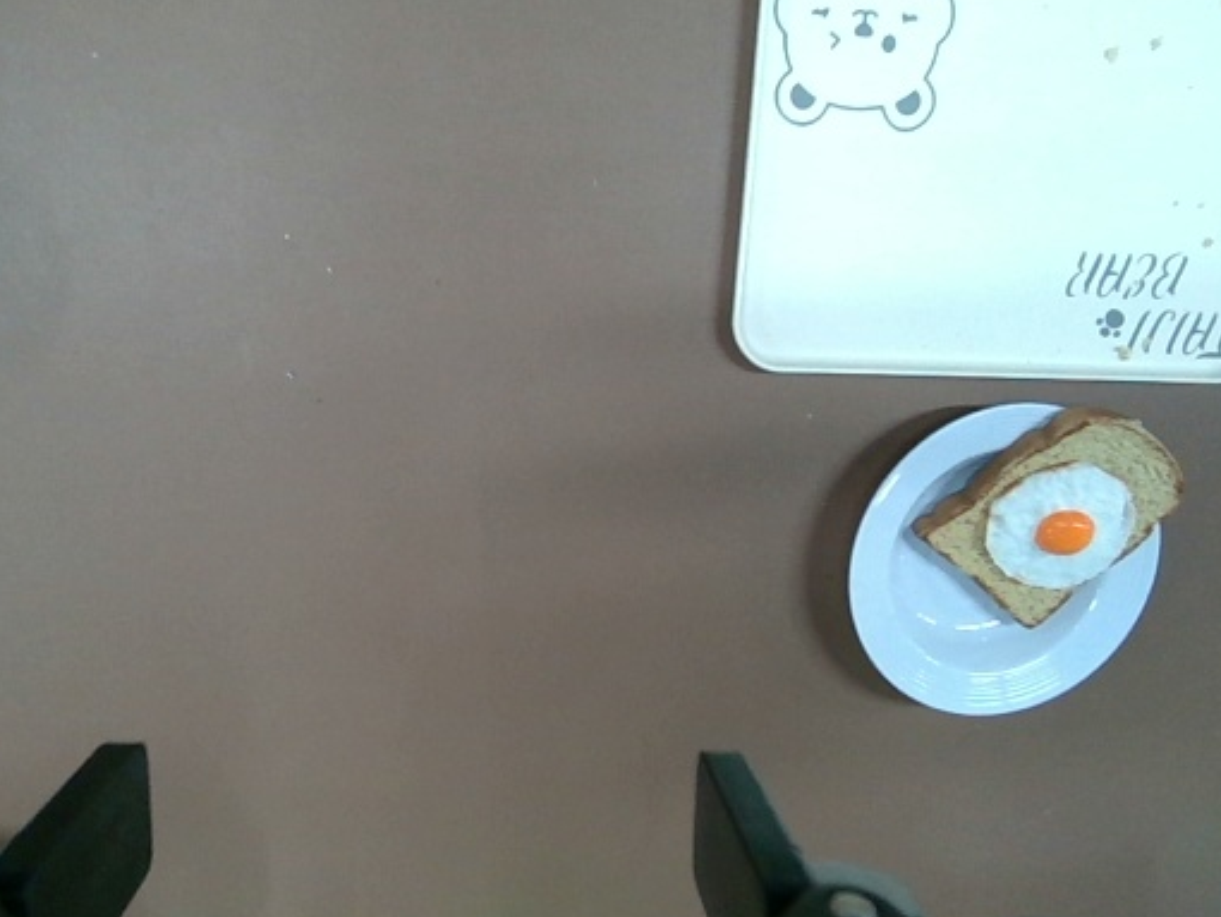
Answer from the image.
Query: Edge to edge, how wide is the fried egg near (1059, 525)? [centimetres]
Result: 9.7
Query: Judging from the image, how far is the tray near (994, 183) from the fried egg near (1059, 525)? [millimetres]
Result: 225
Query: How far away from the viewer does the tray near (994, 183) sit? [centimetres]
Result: 59.6
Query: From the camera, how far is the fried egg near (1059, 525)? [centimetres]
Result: 59.5
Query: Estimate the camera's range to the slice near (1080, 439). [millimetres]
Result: 582
